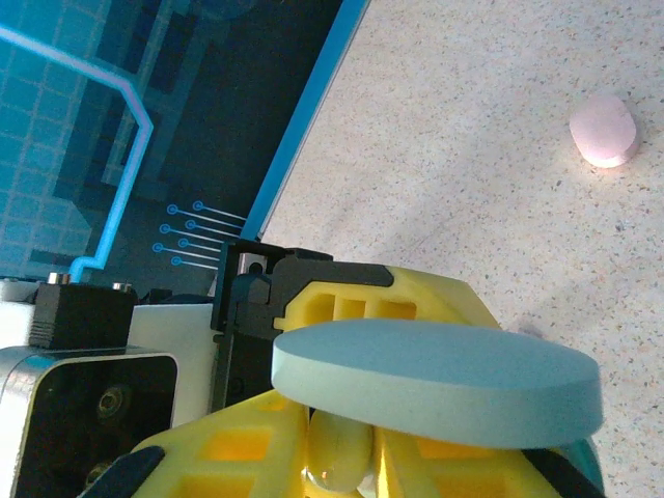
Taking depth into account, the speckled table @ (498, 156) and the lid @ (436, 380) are 40.0 centimetres apart.
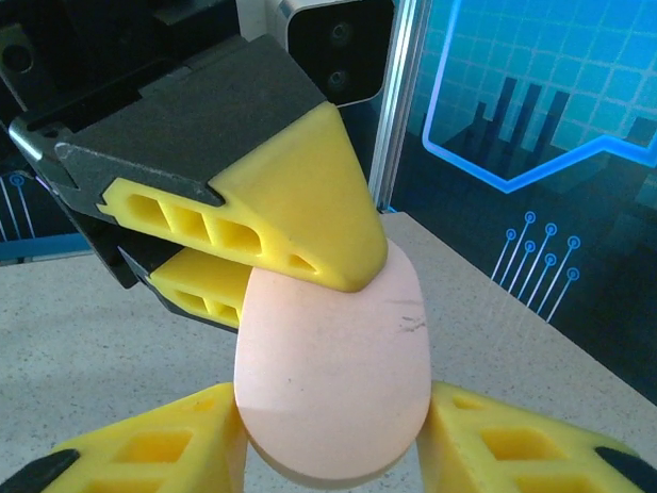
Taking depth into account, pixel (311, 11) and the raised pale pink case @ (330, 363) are 11.3 centimetres apart.
